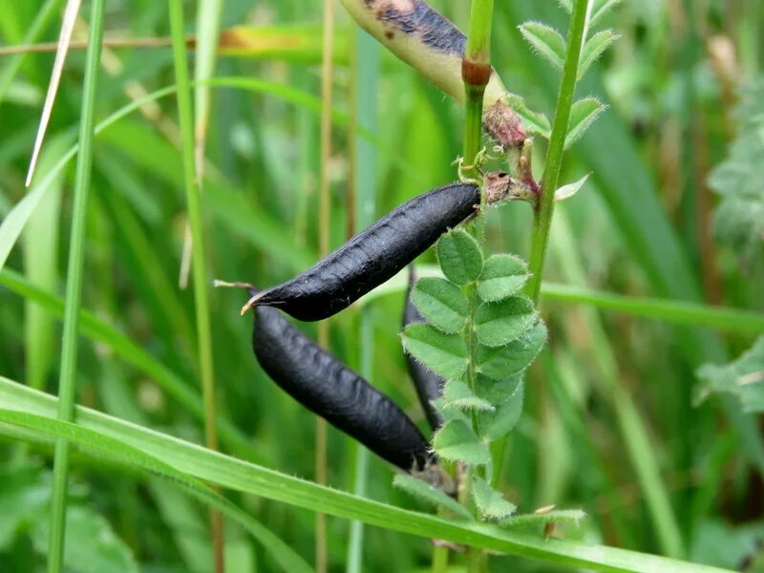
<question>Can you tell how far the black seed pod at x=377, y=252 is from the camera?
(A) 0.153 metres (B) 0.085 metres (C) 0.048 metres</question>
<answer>A</answer>
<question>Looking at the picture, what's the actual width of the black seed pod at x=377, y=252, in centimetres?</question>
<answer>0.6 centimetres</answer>
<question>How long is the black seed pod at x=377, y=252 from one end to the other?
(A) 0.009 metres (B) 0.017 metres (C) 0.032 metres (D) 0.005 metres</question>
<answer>C</answer>
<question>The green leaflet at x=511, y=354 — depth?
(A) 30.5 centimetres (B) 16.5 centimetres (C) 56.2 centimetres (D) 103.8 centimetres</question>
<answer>B</answer>
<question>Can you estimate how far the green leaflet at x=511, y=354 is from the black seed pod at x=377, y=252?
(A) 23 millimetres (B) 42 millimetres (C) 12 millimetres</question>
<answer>A</answer>
